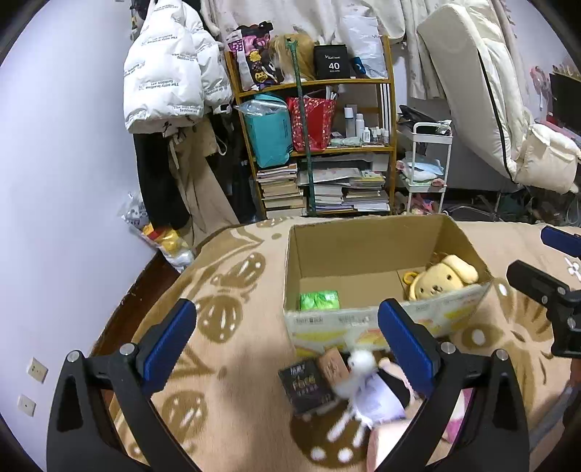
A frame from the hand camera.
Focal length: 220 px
Which object, the point at (224, 284) or the point at (308, 167), has more distance to the camera? Format: JSON
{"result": "point at (308, 167)"}
For this image, determine the depth of the point at (421, 241). Measure in centimeters. Format: JSON
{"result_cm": 31.0}
what is distance between the point at (251, 239) and the point at (224, 284)
Measure in centimeters. Format: JSON
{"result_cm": 14.4}
Guess how far the point at (122, 120) is from the lens. Measure in centimeters. Format: JSON
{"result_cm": 78.2}
The point at (251, 239) is how far from the camera? Measure in centimeters. Format: JSON
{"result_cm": 51.7}
